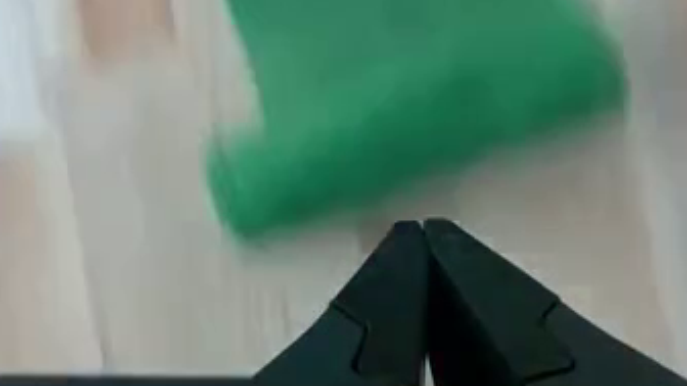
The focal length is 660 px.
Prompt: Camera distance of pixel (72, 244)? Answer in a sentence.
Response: Judging by eye, pixel (72, 244) is 8.5 inches from the camera.

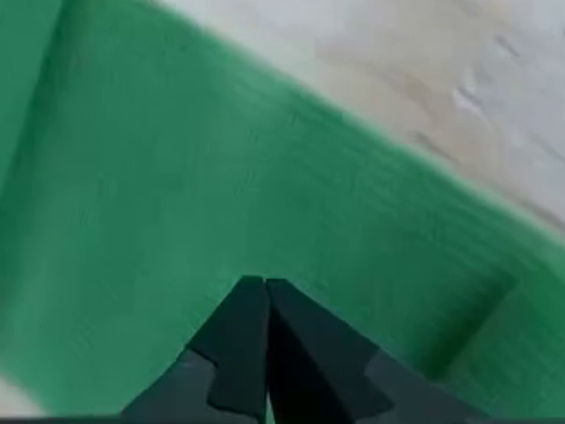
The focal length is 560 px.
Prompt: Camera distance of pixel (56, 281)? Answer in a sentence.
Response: Judging by eye, pixel (56, 281) is 4.8 inches from the camera.

